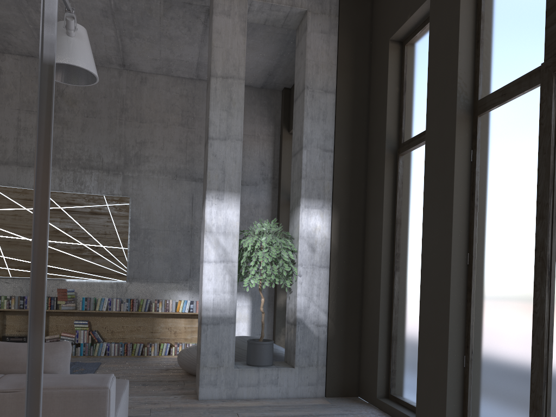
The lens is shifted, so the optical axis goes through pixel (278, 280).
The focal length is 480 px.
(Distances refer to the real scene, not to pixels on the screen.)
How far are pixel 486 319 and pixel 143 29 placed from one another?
6390 mm

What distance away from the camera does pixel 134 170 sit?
8613 millimetres

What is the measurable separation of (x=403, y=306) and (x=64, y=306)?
5.70 meters

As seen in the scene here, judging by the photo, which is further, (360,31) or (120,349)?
(120,349)

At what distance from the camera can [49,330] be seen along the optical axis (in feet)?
27.1

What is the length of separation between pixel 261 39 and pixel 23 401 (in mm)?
6549

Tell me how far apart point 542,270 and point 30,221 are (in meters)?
7.76

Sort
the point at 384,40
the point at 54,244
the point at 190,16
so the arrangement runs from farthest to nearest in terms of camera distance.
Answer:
the point at 54,244, the point at 190,16, the point at 384,40

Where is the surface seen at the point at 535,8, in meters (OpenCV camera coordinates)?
(1.94, -2.05, 3.59)

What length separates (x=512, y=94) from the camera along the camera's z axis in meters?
3.76

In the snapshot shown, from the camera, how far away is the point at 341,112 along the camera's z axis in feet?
19.4

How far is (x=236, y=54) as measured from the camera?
18.4 feet

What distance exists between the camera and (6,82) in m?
8.10

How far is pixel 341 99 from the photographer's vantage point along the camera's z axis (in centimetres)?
592

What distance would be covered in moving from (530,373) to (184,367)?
464 cm

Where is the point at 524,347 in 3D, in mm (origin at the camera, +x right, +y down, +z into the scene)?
(1853, 508, 3583)

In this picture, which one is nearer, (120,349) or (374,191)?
(374,191)

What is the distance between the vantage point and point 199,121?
8.88 meters

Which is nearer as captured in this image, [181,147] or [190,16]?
[190,16]

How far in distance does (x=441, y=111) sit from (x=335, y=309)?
2.58 metres

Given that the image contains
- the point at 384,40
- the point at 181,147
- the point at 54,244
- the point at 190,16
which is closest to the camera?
the point at 384,40

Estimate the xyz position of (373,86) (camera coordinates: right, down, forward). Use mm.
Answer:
(1183, -2411, 5911)

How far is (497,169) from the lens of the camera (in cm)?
394
